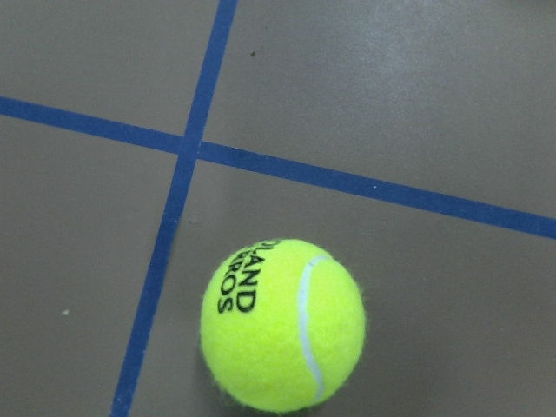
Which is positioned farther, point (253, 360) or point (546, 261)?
point (546, 261)

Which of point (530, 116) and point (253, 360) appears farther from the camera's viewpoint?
point (530, 116)

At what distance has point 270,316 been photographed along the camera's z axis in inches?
5.59

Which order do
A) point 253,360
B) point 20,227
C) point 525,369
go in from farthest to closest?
1. point 20,227
2. point 525,369
3. point 253,360

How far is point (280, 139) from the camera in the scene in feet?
0.699

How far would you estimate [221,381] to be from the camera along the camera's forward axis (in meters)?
0.155

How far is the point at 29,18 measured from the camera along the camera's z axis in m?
0.228

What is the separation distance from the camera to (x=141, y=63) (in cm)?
22.1

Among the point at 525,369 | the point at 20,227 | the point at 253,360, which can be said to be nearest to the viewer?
the point at 253,360

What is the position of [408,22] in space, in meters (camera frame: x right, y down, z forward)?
(0.070, -0.099, 0.214)

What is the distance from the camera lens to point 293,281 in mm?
148

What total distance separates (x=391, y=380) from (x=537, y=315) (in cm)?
7.9

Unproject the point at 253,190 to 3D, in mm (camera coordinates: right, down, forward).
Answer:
(-13, -9, 212)

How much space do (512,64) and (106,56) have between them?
8.62 inches

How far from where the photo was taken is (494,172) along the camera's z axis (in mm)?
205

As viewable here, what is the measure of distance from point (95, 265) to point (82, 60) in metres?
0.114

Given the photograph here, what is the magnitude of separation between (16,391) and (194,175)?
14.9 cm

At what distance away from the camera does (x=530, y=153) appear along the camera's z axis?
20.4 cm

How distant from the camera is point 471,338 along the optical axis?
0.654 feet

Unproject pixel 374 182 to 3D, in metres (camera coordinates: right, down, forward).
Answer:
(0.050, -0.013, 0.208)

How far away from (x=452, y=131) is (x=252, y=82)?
0.108 metres

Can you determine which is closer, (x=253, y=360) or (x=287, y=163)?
(x=253, y=360)

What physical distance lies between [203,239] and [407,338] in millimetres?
115
